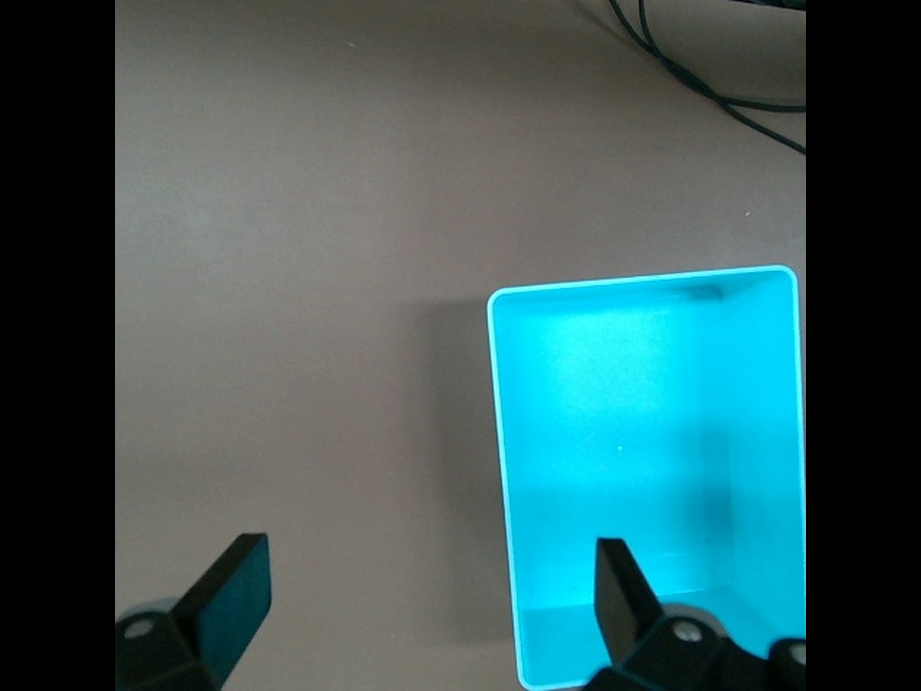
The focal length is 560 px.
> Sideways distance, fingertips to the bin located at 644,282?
14.6 cm right.
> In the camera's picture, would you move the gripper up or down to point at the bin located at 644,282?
Up.
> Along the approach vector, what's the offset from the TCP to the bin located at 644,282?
27.9 cm.
